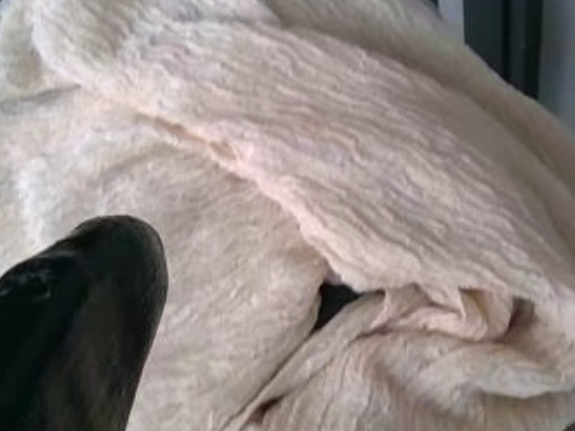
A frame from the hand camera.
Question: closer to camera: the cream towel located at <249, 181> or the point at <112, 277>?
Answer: The point at <112, 277>.

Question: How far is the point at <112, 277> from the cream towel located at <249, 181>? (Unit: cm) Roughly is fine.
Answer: 13cm.

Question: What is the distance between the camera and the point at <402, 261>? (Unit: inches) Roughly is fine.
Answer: 7in.

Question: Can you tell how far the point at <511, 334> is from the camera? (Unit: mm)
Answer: 190mm.

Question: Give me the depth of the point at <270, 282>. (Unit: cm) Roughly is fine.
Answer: 21cm.

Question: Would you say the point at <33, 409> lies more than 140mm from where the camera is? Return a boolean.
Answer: False

